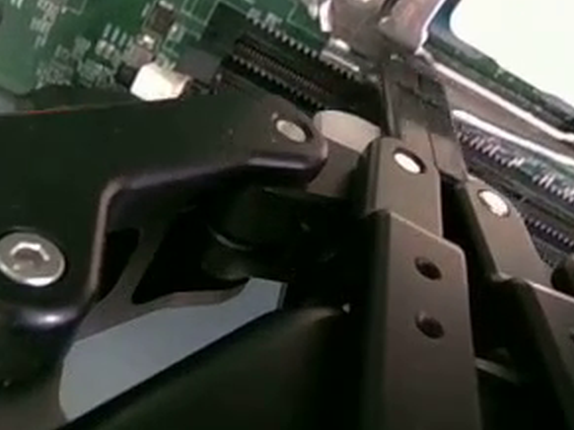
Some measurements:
[request] Please verify whether the lens is less than 90 mm from point (275,70). Write 1 for yes and 0 for no.
[reply] 0
[request] Which is further off, point (144,229) or point (40,2)? Reply in plain English.
[reply] As for point (144,229) and point (40,2), the farther away is point (40,2).
[request] Kindly provide the distance between point (275,70) and point (144,229). Answer in millimeters. Reply in plain English.
[reply] The distance from point (275,70) to point (144,229) is 70 mm.
[request] Guess how far point (452,62) is from the lens. Answer in millimeters. Reply in plain English.
[reply] From the lens, point (452,62) is about 150 mm away.
[request] Which one is closer up, point (429,18) or point (150,192)? Reply in plain English.
[reply] Between point (429,18) and point (150,192), the one closer to the camera is point (150,192).
[request] Does point (176,184) fall at a range of less than 58 mm from the camera? Write 1 for yes and 0 for no.
[reply] 0
